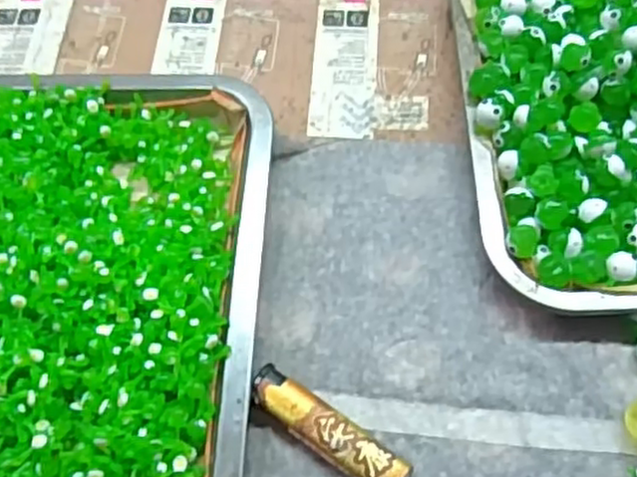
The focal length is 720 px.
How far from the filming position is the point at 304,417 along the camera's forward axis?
0.319 m

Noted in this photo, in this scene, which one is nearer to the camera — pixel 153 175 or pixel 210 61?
pixel 153 175

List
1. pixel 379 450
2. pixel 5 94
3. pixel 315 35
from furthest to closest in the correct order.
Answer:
pixel 315 35 → pixel 5 94 → pixel 379 450

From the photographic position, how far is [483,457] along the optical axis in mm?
320

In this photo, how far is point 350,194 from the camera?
38.0 cm

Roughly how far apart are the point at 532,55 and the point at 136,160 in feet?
0.729

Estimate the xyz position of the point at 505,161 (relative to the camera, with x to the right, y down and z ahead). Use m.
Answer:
(0.095, -0.039, 0.358)

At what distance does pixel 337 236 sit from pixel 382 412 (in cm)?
9.3

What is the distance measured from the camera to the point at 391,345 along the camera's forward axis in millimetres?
343

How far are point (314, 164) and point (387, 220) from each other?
0.052 meters

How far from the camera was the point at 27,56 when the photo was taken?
0.438m

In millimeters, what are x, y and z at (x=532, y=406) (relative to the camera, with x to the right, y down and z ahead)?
(99, 78, 327)

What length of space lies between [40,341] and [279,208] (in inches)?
5.18

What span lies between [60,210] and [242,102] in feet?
0.356

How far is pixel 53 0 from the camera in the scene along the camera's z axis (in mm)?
458

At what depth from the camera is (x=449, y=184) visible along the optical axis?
38.0 cm

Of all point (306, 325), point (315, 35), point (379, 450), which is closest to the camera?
point (379, 450)

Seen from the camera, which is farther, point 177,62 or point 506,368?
point 177,62

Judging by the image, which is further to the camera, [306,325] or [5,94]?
[5,94]

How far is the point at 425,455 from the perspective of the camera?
32.1 centimetres

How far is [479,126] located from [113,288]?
7.79 inches

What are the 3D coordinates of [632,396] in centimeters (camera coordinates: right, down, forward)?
(14.6, 7.3, 32.6)

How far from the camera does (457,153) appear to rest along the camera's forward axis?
1.269ft
